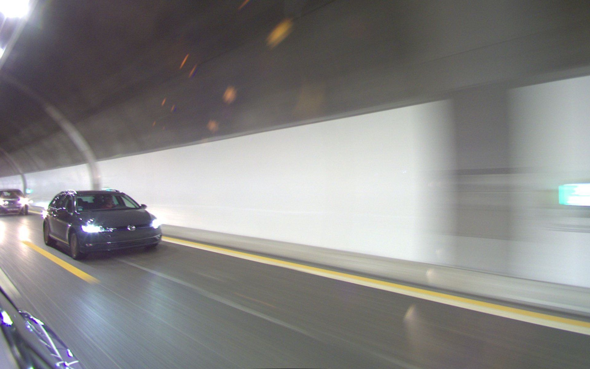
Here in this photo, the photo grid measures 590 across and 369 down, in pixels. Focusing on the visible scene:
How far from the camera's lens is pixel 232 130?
9.53 meters

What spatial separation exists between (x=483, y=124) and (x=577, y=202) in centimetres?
175

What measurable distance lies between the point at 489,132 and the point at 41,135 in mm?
25607

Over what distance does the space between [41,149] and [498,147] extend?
2843 centimetres

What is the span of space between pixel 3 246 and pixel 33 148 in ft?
67.9

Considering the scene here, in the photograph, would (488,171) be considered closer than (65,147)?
Yes

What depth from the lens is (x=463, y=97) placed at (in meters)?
5.43

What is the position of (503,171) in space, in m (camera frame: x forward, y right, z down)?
(5.24, 3.64, -0.20)

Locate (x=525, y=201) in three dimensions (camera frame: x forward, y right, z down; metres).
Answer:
(5.03, 3.86, 0.29)

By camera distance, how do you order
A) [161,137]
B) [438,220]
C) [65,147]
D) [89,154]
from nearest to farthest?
[438,220] < [161,137] < [89,154] < [65,147]

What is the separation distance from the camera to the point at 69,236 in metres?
7.57

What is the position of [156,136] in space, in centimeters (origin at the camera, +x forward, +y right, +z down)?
(1248, -546, -186)

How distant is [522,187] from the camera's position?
16.6ft

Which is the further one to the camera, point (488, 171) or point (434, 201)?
point (434, 201)

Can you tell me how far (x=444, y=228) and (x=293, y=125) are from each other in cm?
429

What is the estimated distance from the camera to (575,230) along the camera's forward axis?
4.56m

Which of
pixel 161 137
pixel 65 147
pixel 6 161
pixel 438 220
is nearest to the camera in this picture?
pixel 438 220

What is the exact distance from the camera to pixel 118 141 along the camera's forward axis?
1491 centimetres

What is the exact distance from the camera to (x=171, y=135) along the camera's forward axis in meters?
11.8

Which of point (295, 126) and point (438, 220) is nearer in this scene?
point (438, 220)

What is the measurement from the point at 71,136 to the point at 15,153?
16207 millimetres

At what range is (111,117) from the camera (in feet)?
45.5

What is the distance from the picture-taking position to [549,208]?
4.81 meters
